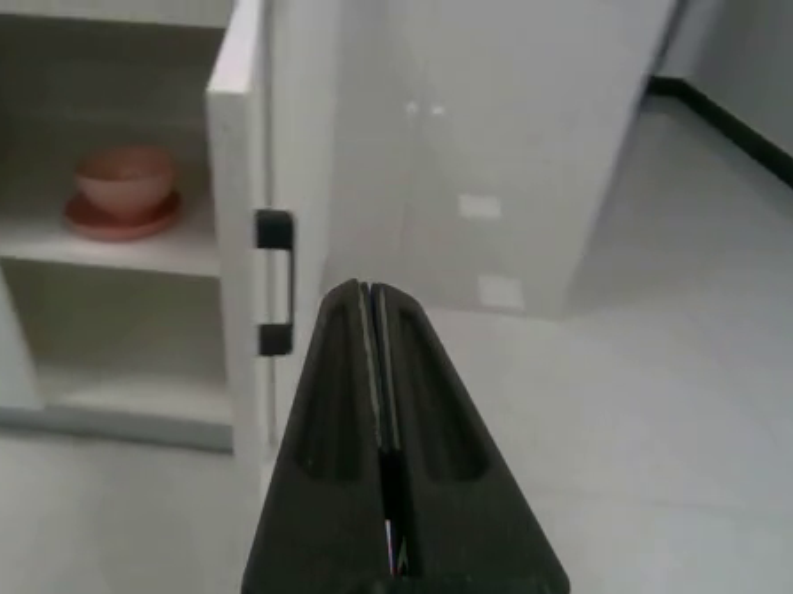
1. If a marble started at the pink shallow dish at pixel (98, 224) and rolled straight toward the left edge of the photo, would it cross the photo's centre line?
no
2. Were the photo reflected across its vertical midline, where would the pink bowl at pixel (128, 195) end up, right or left?
right
